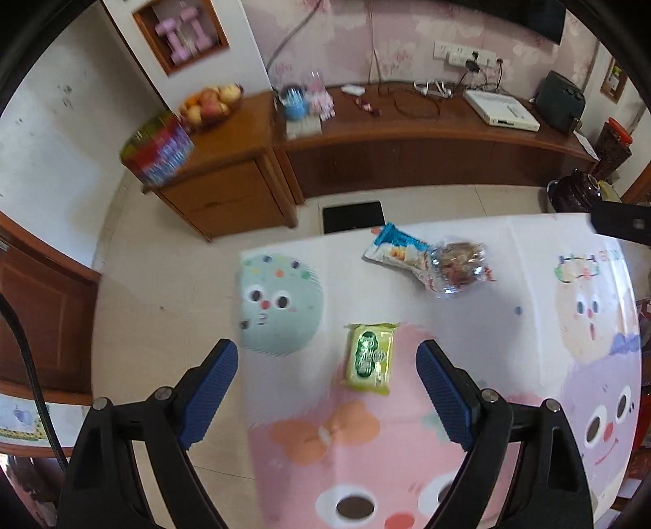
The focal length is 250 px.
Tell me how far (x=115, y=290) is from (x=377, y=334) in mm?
1630

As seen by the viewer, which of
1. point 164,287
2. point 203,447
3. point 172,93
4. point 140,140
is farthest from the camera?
point 164,287

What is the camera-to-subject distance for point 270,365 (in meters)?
0.249

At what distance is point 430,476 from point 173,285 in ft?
4.100

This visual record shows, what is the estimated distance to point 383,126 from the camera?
0.746m

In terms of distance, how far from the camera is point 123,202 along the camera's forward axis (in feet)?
4.696

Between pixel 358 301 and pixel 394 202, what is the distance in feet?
2.946

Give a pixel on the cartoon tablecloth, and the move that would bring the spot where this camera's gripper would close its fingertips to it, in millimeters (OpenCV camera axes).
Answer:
[508, 333], offset (205, 29, 86)

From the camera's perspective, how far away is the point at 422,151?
2.720 feet

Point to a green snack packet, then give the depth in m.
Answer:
(370, 358), 0.221 m

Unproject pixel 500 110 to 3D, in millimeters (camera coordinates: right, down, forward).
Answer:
(746, -699, 680)

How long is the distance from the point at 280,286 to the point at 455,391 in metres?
0.228

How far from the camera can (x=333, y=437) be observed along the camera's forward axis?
0.214m

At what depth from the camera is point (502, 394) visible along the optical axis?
7.72 inches

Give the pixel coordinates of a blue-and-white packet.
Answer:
[396,246]

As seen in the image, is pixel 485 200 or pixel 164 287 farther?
pixel 164 287

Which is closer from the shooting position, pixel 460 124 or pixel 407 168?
pixel 460 124

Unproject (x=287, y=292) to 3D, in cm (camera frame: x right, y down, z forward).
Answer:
(-4.0, 1.8, 27.3)

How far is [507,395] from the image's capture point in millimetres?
194

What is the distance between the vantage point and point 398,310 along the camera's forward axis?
0.813ft
